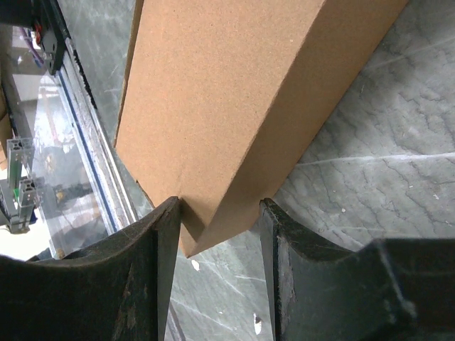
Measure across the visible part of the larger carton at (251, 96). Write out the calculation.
Physical size ~ 10.3 cm
Opposite edges: (140, 20), (312, 138)
Size in the image = sqrt((312 - 140)**2 + (138 - 20)**2) = 209 px
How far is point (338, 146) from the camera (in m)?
0.134
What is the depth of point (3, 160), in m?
0.803
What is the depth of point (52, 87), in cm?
44.3
